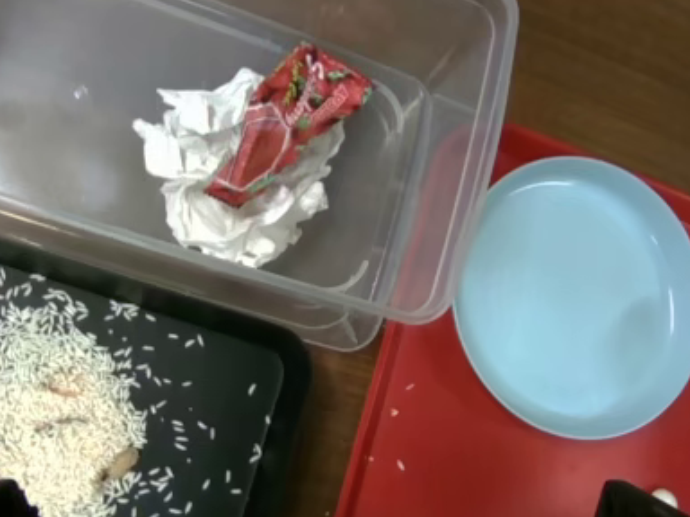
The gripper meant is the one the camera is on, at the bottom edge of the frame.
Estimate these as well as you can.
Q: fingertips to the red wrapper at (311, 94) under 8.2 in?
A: no
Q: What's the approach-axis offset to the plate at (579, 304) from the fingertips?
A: 284 mm
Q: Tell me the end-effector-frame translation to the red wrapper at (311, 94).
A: left by 2 mm, then up by 32 mm, then forward by 301 mm
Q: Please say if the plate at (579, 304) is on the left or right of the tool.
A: right
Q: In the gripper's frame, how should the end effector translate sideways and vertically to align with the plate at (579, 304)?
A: right by 180 mm, then down by 101 mm
